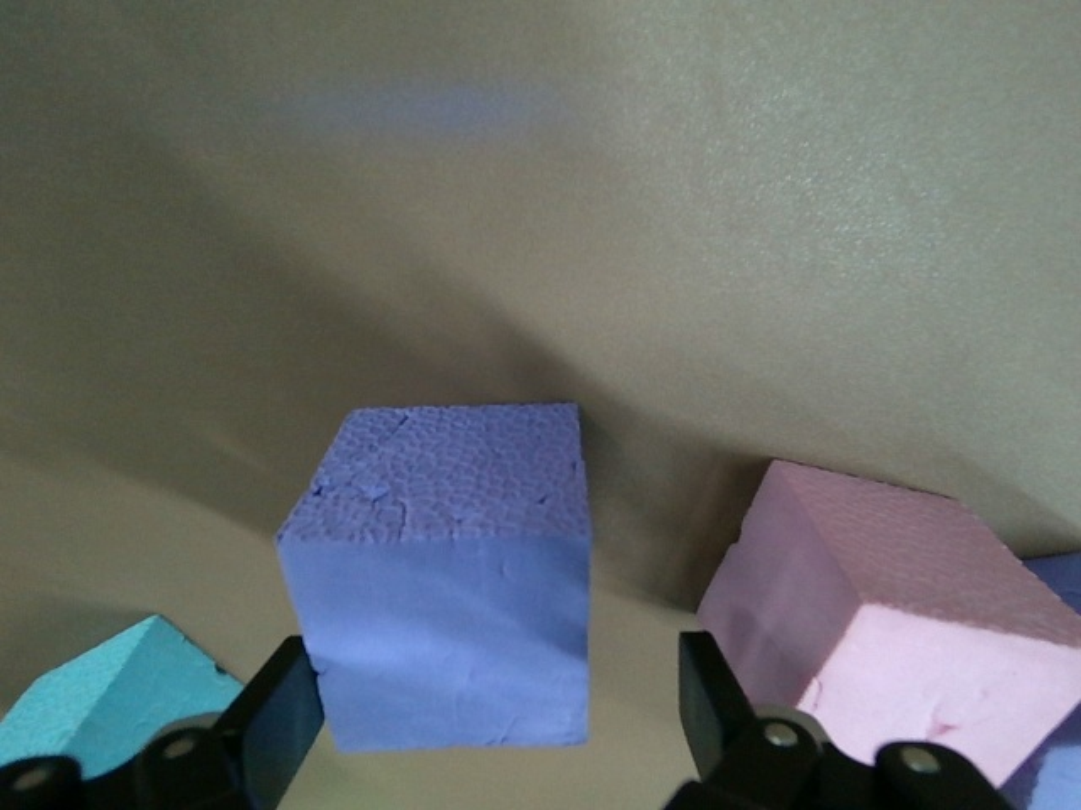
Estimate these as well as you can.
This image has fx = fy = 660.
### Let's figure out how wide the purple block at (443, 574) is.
5.9 cm

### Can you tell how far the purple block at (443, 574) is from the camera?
12.6 cm

